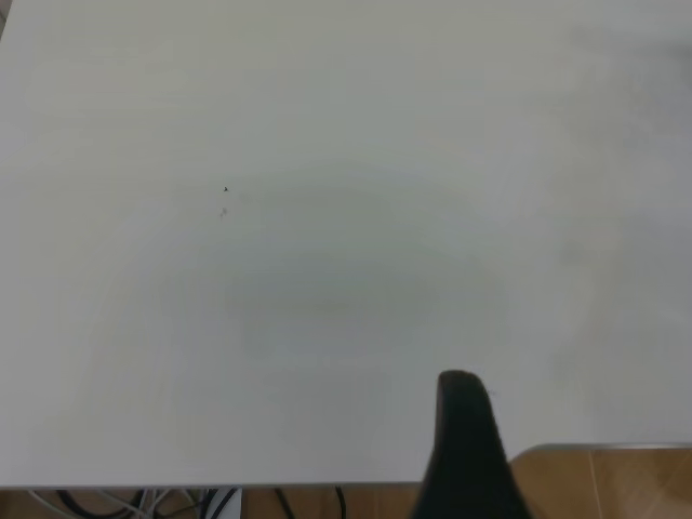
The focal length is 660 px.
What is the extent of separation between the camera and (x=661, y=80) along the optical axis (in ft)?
2.017

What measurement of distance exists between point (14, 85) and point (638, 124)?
553 millimetres

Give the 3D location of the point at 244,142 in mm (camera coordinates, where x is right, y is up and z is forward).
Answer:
(-94, 108, 573)

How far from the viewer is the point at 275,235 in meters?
0.535

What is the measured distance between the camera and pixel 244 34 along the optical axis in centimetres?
62.6

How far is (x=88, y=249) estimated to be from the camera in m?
0.525

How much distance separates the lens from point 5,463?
45.4 cm

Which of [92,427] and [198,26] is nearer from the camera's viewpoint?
[92,427]

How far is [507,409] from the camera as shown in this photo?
18.86 inches

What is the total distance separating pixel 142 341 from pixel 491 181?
310 mm

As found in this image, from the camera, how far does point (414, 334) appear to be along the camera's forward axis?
1.645 feet

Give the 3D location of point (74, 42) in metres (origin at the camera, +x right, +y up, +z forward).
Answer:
(-0.257, 0.207, 0.615)

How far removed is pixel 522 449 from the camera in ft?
1.535

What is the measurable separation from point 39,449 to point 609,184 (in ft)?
1.593

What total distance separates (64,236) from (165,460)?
200 millimetres

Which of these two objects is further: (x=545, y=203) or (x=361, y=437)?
(x=545, y=203)

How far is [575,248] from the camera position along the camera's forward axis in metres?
0.537

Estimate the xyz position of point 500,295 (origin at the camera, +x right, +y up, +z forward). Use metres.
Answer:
(0.114, -0.022, 0.517)

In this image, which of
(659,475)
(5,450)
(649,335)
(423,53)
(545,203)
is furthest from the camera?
(659,475)

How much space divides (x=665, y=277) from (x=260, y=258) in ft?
1.053

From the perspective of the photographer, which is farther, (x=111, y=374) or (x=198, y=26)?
(x=198, y=26)

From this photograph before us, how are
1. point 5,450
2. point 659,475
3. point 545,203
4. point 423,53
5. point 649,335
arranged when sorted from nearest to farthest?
point 5,450, point 649,335, point 545,203, point 423,53, point 659,475

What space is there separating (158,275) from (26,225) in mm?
117
